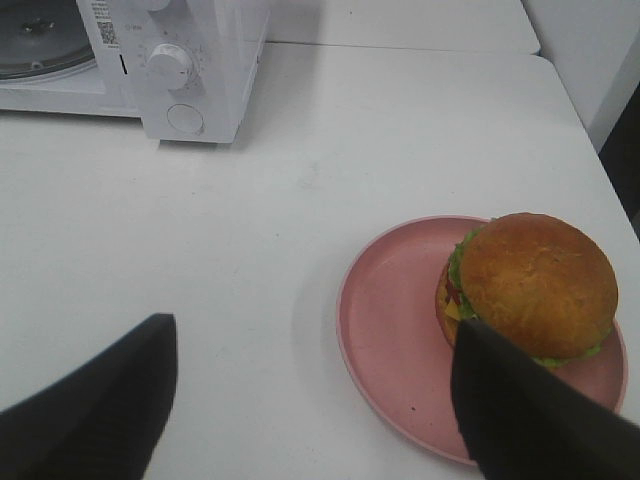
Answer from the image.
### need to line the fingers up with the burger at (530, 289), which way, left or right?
For the burger at (530, 289), it's right.

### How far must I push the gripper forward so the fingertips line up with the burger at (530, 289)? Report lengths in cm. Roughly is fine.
18 centimeters ahead.

